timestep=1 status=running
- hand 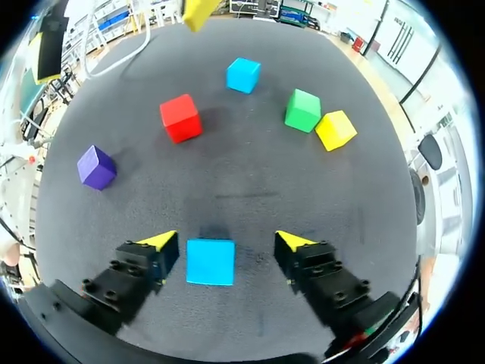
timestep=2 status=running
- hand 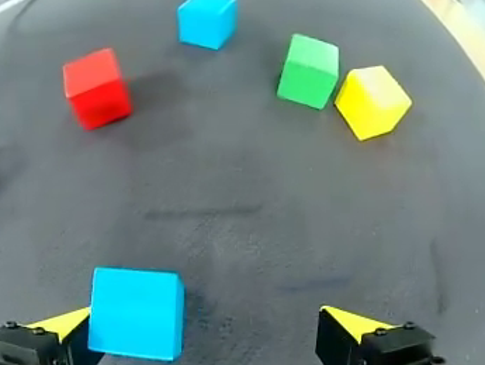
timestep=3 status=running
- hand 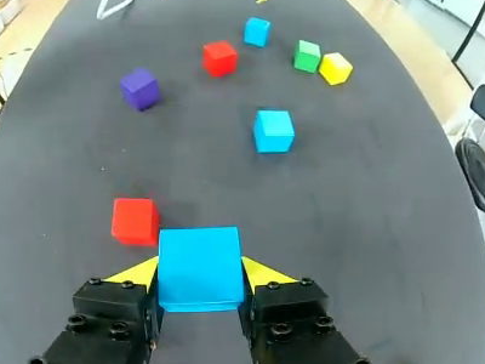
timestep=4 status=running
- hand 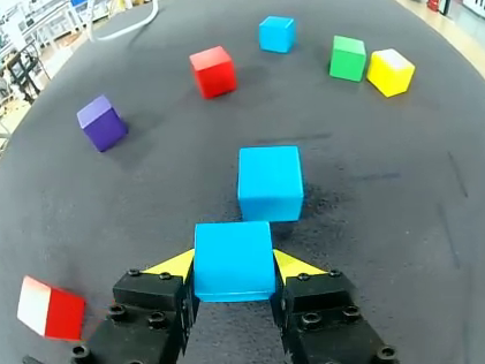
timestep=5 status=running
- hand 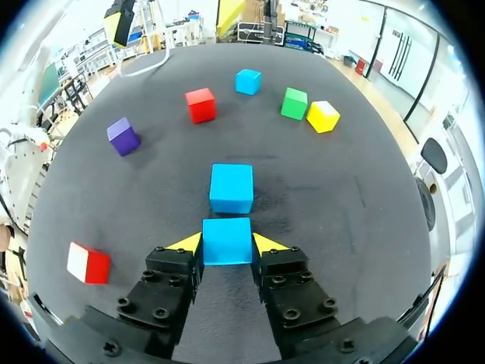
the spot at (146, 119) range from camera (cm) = 19.1
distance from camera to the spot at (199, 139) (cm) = 17.5
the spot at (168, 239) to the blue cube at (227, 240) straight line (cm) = 6.0
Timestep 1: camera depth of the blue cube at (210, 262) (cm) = 8.9
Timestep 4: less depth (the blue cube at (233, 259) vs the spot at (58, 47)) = blue cube at (233, 259)
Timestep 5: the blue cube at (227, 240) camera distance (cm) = 9.3
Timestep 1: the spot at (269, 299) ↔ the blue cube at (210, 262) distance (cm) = 7.0
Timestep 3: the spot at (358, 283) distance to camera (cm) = 20.7
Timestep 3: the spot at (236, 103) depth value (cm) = 27.7
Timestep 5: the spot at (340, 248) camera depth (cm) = 12.3
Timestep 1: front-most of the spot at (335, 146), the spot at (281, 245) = spot at (281, 245)
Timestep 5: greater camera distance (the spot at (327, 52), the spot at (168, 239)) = spot at (327, 52)
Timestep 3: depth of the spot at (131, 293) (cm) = 6.6
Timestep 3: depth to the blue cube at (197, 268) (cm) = 8.7
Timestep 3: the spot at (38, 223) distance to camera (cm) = 18.3
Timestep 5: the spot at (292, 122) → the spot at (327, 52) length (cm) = 427.5
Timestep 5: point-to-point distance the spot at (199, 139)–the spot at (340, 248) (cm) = 18.5
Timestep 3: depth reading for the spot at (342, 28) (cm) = 40.8
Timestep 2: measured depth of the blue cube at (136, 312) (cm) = 8.6
